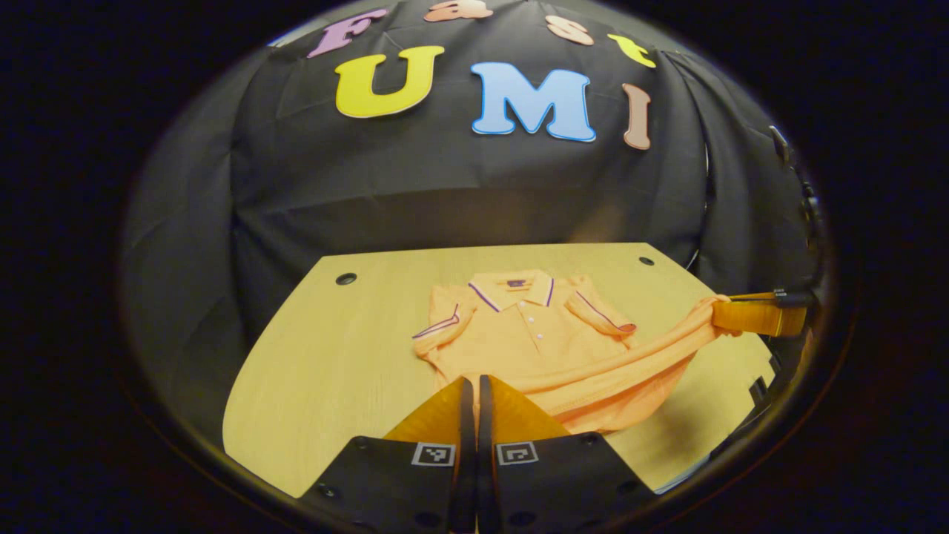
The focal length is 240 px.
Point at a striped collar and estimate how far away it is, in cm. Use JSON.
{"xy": [495, 286], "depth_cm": 49.1}
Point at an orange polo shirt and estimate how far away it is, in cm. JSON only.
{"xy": [525, 327], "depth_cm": 39.3}
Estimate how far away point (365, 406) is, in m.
0.249
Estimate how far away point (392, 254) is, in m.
0.657
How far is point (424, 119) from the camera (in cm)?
51.8
